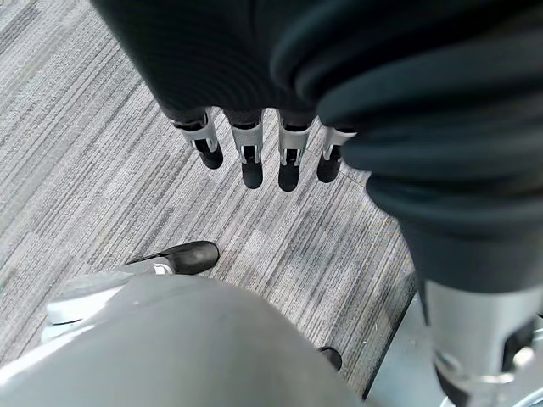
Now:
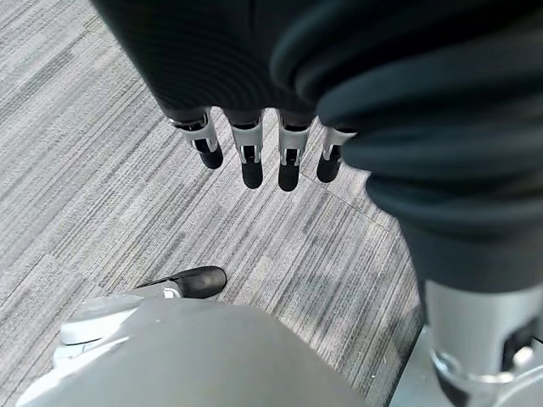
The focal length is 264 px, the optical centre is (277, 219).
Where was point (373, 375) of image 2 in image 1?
[365, 341]
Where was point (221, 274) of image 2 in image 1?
[213, 248]
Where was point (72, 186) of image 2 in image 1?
[50, 160]
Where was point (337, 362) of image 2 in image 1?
[330, 330]
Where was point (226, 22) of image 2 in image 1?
on the gripper
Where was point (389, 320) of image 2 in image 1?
[382, 289]
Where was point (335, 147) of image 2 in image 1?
on the gripper
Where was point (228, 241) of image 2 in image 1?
[219, 214]
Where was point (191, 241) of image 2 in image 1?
[180, 215]
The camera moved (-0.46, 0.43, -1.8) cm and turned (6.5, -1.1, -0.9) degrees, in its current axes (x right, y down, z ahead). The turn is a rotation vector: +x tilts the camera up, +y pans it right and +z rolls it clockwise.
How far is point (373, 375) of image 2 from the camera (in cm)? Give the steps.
In image 1: (365, 341)
Lens distortion: small
With the camera's turn undone = (365, 341) rotated by (-6.5, 1.1, 0.9) degrees = (374, 382)
Parallax in y = 382 − 375 = 7 px, too small to triangulate
Depth by eye ≈ 56.7 cm
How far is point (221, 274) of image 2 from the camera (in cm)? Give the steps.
In image 1: (213, 248)
Lens distortion: small
With the camera's turn undone = (213, 248) rotated by (-6.5, 1.1, 0.9) degrees = (216, 278)
Parallax in x = 216 − 221 = -5 px, too small to triangulate
Depth by eye ≈ 54.5 cm
